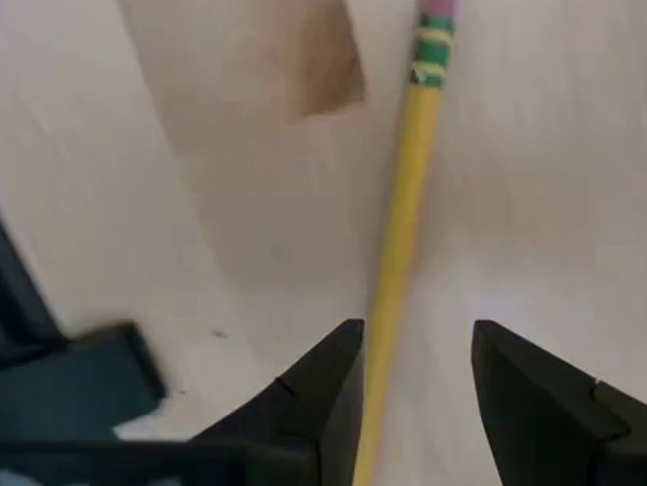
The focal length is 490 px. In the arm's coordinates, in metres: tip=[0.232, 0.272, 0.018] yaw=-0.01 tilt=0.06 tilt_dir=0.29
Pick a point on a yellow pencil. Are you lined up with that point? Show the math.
Yellow pencil: pixel (435, 33)
Going straight down, the gripper lands at: (406, 305)
Error right in the image ~ 0.004 m
Error up in the image ~ 0.064 m
Image right, in the arm's axes = (cos(yaw), sin(yaw)) = (cos(-0.01), sin(-0.01)) = (1.000, -0.010)
Image up, in the arm's axes = (-sin(yaw), cos(yaw)) = (0.010, 1.000)
Move = error right * image right + error up * image up = 0.004 * (1.000, -0.010) + 0.064 * (0.010, 1.000) = (0.005, 0.064) m
Target = tip + move = (0.232, 0.272) + (0.005, 0.064) = (0.237, 0.336) m
Distance to move = sqrt(0.005**2 + 0.064**2) = 0.064 m
Lined up (within 0.02 m)? 0.064 >= 0.02, so no
